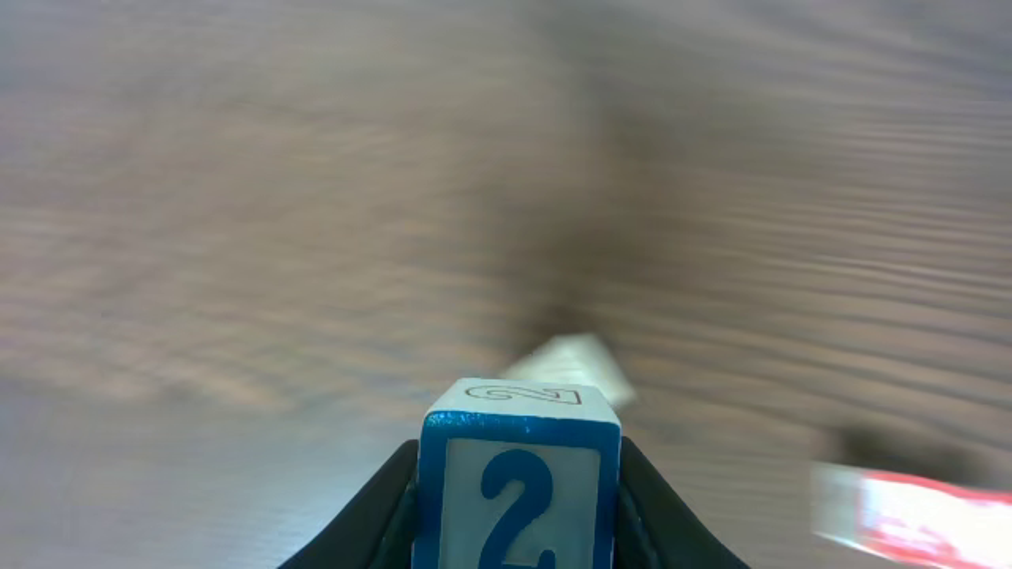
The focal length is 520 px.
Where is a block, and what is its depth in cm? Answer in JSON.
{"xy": [522, 437], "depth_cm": 7.6}
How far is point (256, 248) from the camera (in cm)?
24.2
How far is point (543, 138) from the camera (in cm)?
25.9
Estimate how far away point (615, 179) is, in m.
0.255
